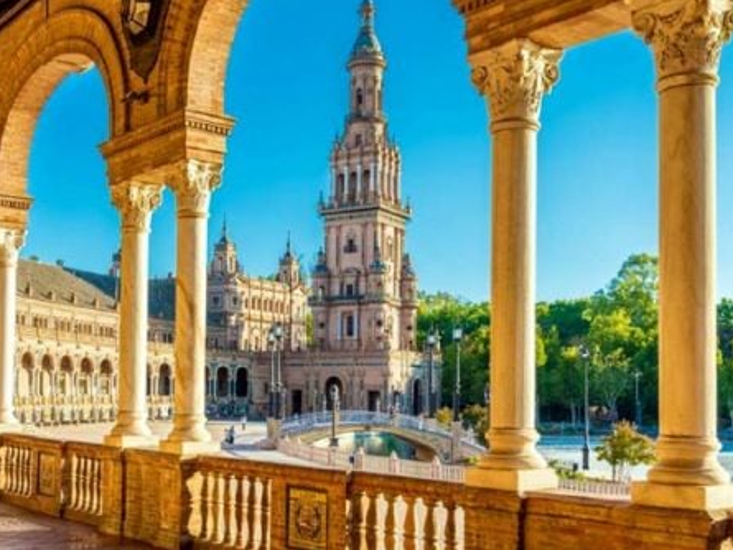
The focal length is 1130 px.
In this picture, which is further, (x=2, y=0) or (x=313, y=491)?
(x=2, y=0)

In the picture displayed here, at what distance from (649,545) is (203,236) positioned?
615cm

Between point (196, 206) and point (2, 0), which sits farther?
point (2, 0)

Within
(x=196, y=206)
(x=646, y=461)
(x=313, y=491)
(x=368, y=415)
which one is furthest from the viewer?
(x=368, y=415)

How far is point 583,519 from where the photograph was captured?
6.80 metres

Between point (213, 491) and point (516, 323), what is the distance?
3971 millimetres

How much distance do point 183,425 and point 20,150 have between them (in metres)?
6.31

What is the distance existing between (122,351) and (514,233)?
19.1 feet

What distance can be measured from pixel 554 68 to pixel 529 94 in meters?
0.29

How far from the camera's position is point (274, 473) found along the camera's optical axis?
9400 millimetres

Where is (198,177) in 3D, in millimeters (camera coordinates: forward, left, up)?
(10999, 1648, 962)

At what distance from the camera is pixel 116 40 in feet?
39.5

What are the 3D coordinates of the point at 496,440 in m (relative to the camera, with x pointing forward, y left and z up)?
(7.41, -0.83, -1.06)

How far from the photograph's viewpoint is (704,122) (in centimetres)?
666

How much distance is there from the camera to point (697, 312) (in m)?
6.57

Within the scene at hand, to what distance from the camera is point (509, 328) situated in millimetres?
7467

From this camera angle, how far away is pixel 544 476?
740 cm

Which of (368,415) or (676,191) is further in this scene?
(368,415)

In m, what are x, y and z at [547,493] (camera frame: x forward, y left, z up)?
(7.15, -1.11, -1.35)

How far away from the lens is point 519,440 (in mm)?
7356

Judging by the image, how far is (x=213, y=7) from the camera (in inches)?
420

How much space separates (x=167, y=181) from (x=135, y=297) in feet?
4.60

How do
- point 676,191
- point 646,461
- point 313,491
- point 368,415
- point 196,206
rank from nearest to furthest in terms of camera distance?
point 676,191 < point 313,491 < point 196,206 < point 646,461 < point 368,415
